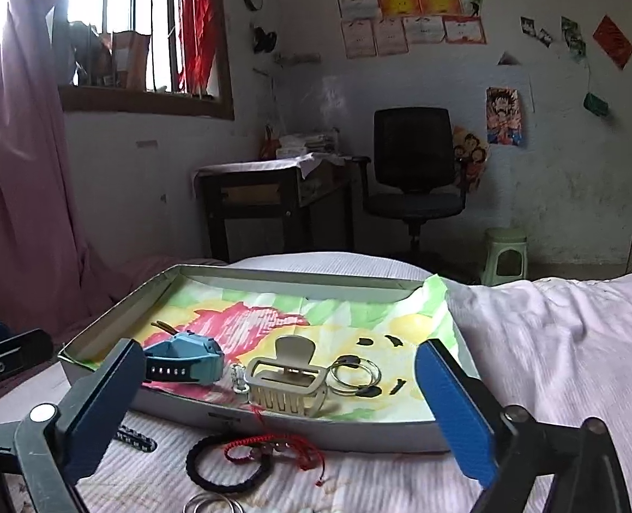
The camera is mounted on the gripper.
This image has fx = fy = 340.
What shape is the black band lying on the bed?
A round loop
Would you say the pink curtain seen at (18, 153) is behind pixel (111, 58), depth-wise, from the camera's view? Yes or no?
No.
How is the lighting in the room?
The room is rather dim, with bright daylight coming through the window at the upper left.
Depth comparison between the blue watch seen at (187, 360) and pixel (429, 162): which is farther?
pixel (429, 162)
So is the shallow box seen at (384, 436) further from the camera than 44 cm, would you say? Yes or no?
No.
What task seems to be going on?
Small accessories seem to be being sorted into or out of a shallow box on a bed.
